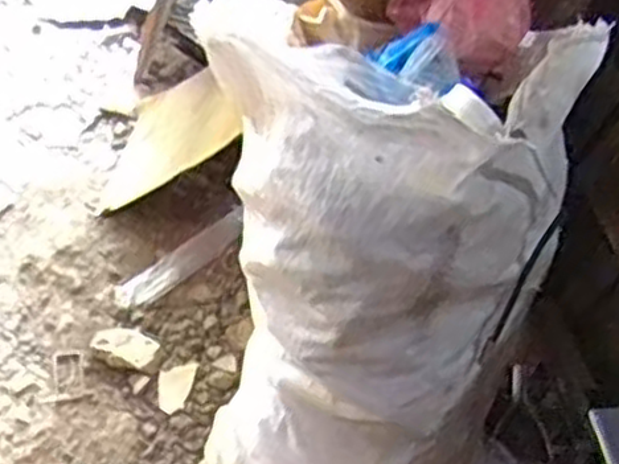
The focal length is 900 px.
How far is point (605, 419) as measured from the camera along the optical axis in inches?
40.53

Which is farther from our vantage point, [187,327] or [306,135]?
[187,327]

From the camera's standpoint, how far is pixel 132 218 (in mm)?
1840

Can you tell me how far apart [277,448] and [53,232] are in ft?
2.57

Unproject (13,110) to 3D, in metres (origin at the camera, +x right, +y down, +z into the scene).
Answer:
(-0.677, -0.274, 2.105)

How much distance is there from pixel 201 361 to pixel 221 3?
84.1cm

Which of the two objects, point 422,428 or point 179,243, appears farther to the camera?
point 179,243

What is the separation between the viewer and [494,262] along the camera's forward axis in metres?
1.07

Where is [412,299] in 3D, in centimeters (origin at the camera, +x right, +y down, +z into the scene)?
(12.3, 8.2, 107.0)

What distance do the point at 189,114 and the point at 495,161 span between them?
3.388 feet

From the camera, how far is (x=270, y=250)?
3.609 ft

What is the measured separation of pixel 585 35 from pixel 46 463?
111.7cm

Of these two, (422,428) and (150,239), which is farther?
(150,239)

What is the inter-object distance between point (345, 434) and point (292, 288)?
0.782ft

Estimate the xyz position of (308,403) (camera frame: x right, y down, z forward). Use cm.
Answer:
(-0.1, 23.8, 122.6)

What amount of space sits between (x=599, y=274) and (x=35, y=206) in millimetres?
1138

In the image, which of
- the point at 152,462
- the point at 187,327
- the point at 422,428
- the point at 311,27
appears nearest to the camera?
the point at 311,27

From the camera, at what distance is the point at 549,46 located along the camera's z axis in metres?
1.00

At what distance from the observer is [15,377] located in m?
1.66

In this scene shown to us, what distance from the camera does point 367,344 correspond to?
1113mm

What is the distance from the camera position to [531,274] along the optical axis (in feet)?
3.93

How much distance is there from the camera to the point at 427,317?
109.6 centimetres

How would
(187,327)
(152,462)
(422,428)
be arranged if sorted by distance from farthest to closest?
(187,327) > (152,462) > (422,428)
